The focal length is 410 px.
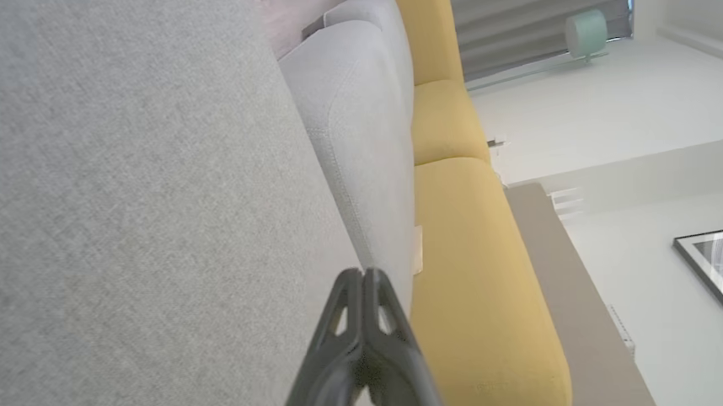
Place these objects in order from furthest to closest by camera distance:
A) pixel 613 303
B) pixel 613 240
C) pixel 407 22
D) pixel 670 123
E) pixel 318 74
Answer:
pixel 407 22 → pixel 670 123 → pixel 613 240 → pixel 613 303 → pixel 318 74

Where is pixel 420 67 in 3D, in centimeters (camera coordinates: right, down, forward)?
(39.3, -89.3, 282.8)

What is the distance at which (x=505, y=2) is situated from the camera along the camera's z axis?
3.451 meters

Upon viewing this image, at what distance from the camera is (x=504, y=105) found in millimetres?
3007

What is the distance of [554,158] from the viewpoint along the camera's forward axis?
7.020 ft

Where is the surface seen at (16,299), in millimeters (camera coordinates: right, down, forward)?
(-108, 30, 122)

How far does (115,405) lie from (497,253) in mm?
1116

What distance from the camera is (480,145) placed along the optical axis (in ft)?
6.177

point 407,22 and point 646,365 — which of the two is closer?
point 646,365

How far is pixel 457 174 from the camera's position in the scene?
1.632 metres

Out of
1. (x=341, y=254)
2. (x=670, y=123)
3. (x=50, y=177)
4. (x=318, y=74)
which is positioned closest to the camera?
(x=50, y=177)

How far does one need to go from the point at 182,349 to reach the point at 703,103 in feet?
9.277

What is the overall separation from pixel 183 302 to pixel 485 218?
1.230 m

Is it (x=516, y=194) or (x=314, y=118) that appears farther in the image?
(x=516, y=194)

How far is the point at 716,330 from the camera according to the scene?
134.6 centimetres

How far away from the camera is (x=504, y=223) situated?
4.285 ft

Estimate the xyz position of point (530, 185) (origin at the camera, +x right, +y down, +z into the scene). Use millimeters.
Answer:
(812, -82, 1996)

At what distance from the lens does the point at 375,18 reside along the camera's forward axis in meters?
1.672

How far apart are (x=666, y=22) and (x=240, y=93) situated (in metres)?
4.169

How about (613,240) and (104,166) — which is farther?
(613,240)

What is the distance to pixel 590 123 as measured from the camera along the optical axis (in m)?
2.367

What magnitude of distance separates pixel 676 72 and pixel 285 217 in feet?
10.525

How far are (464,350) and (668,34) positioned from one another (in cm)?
356.6
